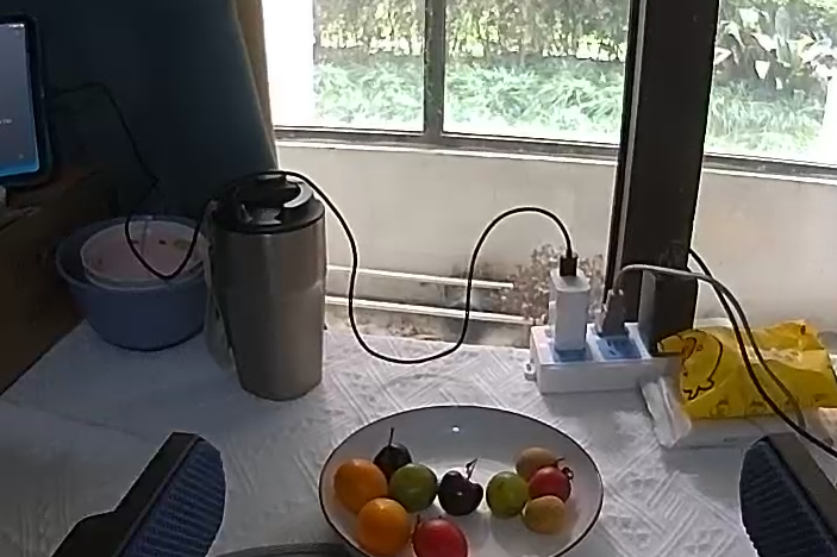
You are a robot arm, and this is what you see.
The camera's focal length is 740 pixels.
If this photo were printed on thin paper and viewed from the back against a light, which side would the power strip be on, right or left? left
To guard the power strip against a sideways collision with the steel flask, on which side of the power strip should a bumper go, left or right? left
If you read the photo like a line of English text, does the blue basin at <132, 300> come before or after the middle? before
